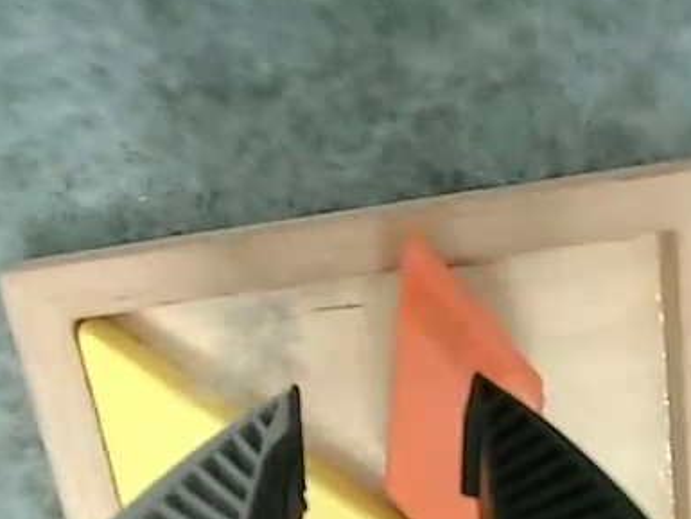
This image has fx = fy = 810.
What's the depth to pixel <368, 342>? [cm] Approximately 14.7cm.
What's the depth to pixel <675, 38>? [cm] Approximately 13.6cm.
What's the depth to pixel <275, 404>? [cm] Approximately 11.8cm.
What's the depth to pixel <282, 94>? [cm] Approximately 14.1cm.
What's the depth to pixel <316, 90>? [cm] Approximately 14.0cm.
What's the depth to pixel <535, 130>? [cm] Approximately 14.1cm.
